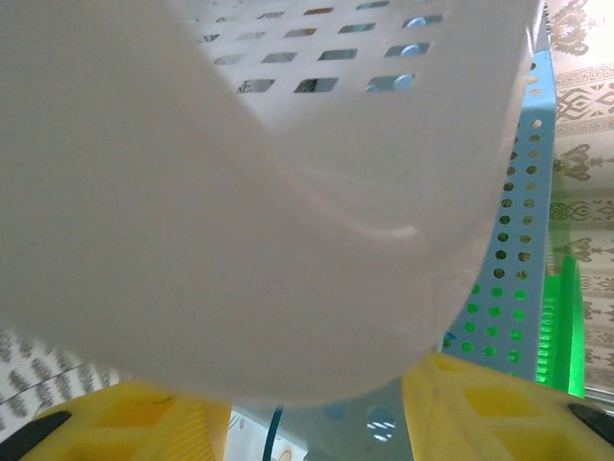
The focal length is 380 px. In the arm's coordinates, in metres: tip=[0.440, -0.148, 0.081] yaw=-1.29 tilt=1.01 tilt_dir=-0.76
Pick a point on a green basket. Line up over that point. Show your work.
Green basket: pixel (561, 335)
Where the gripper would land: (317, 368)
Offset right in the picture ≈ 0.271 m
Offset up in the picture ≈ -0.053 m, after correcting for the viewing angle (in raw pixels, the point is above the landing spot)
Picture right, in the arm's axes = (cos(yaw), sin(yaw)) = (cos(-1.29), sin(-1.29)) = (0.277, -0.961)
Picture up, in the arm's axes = (-sin(yaw), cos(yaw)) = (0.961, 0.277)
Move = offset right * picture right + offset up * picture up = 0.271 * (0.277, -0.961) + (-0.053) * (0.961, 0.277) = (0.024, -0.275) m
New position = tip + move = (0.440, -0.148) + (0.024, -0.275) = (0.464, -0.423) m
Length of the move = sqrt(0.024^2 + (-0.275)^2) = 0.276 m
Lined up before the move (within 0.02 m)? 0.276 >= 0.02, so no
